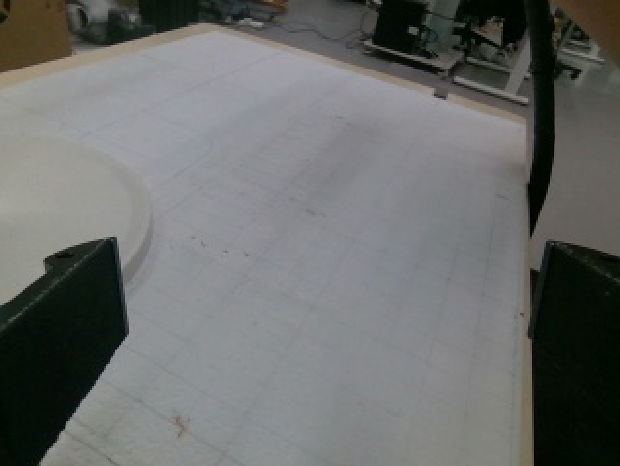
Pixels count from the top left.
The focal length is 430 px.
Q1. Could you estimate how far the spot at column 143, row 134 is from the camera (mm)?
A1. Roughly 393 mm.

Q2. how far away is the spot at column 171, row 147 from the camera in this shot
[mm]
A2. Roughly 382 mm.

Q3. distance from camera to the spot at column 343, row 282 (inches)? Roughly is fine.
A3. Roughly 11 in.

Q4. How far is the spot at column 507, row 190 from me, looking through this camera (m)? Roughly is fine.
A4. Roughly 0.45 m.

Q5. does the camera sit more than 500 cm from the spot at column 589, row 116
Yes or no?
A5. No.

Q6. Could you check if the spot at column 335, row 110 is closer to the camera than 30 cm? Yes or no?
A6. No.

